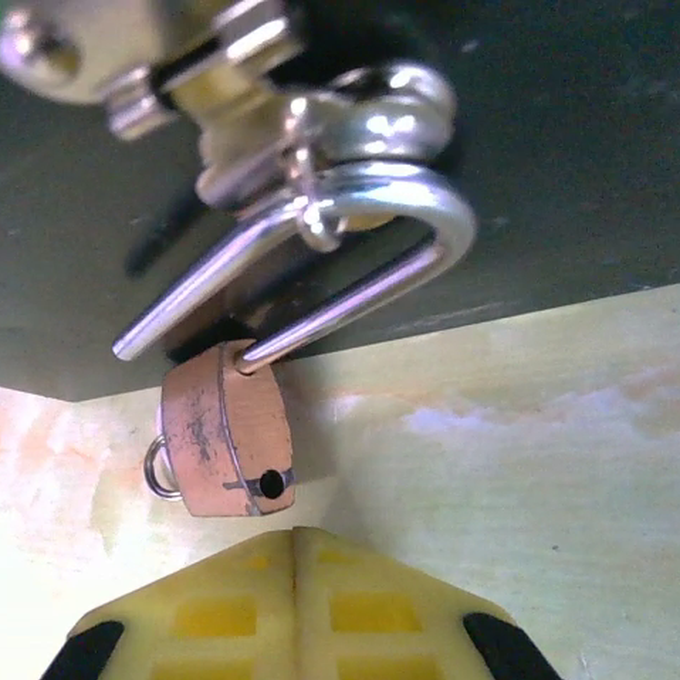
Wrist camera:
**Could you tell me the side and height adjustment to line the gripper up with the padlock seen at column 229, row 439 in cm? A rough figure will do. Use a full sentence.**
The lateral and vertical move bringing the gripper in line with the padlock seen at column 229, row 439 is 1cm to the left and 2cm up.

